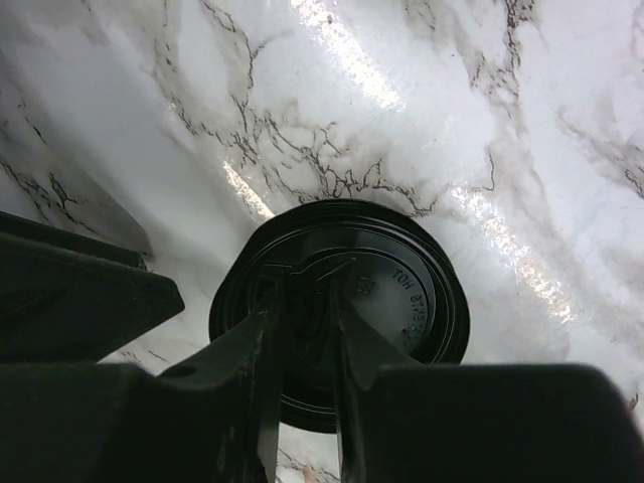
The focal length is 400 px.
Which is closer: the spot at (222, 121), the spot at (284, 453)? the spot at (222, 121)
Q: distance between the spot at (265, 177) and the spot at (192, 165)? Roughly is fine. about 3 cm
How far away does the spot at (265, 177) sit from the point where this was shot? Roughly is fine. about 17 cm
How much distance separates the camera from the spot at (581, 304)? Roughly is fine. about 17 cm
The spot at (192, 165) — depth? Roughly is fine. about 17 cm
